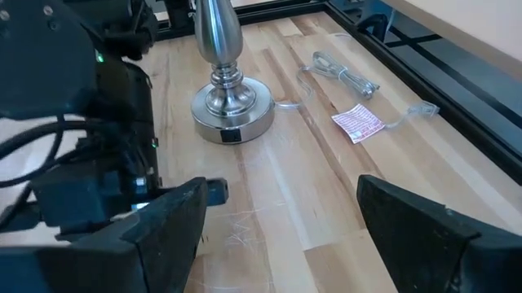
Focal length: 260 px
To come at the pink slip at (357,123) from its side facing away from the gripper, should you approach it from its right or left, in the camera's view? right
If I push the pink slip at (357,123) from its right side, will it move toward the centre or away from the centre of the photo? toward the centre
